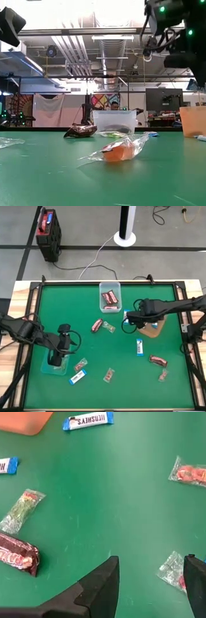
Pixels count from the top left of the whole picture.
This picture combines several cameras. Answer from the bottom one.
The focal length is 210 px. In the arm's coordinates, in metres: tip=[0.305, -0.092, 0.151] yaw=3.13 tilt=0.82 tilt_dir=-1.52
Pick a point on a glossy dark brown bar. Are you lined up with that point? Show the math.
Glossy dark brown bar: at (9, 550)
Spot straight below the gripper: (151, 602)
Offset right in the image ≈ -0.182 m
Offset up in the image ≈ 0.062 m
Image right, in the arm's axes = (cos(yaw), sin(yaw)) = (cos(3.13), sin(3.13)) = (-1.000, 0.012)
Image up, in the arm's axes = (-sin(yaw), cos(yaw)) = (-0.012, -1.000)
Move = offset right × image right + offset up × image up = -0.182 × (-1.000, 0.012) + 0.062 × (-0.012, -1.000) = (0.181, -0.064) m
Goal = tip + move = (0.305, -0.092) + (0.181, -0.064) = (0.486, -0.156) m
Length of the move = √(0.181² + (-0.064)²) = 0.192 m
Lined up (within 0.02 m)? 0.192 ≥ 0.02, so no
